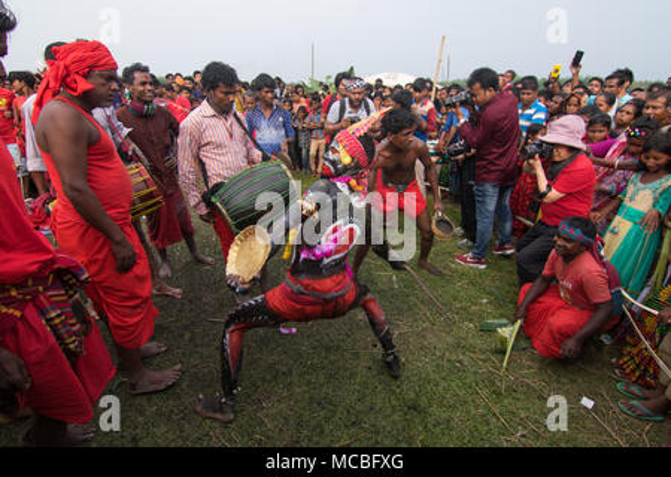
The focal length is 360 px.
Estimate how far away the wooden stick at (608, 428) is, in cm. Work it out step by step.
Opposite edges: (590, 410), (624, 447)
Real size ≈ 34.8 cm
Size in the image = √((624 − 590)² + (447 − 410)²) = 50 px
Depth = focal length × real size ÷ size in the image = 360 × 34.8 ÷ 50 = 250.6 cm
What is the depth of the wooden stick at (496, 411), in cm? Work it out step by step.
Opposite edges: (475, 387), (512, 433)
Real size ≈ 43.9 cm
Size in the image = √((512 − 475)² + (433 − 387)²) = 59 px
Depth = focal length × real size ÷ size in the image = 360 × 43.9 ÷ 59 = 267.9 cm
